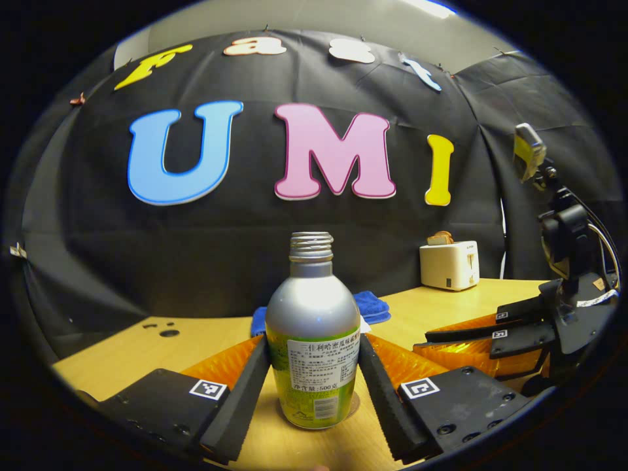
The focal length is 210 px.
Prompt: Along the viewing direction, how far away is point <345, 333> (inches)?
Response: It's 4.0 in away.

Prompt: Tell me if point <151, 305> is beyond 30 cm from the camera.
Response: Yes.

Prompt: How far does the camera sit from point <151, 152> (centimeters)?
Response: Close to 37.3 cm.

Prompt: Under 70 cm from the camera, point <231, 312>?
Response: Yes.

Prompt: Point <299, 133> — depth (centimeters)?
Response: Somewhere near 49.6 cm.

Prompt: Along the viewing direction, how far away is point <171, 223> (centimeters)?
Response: The depth is 41.5 cm.

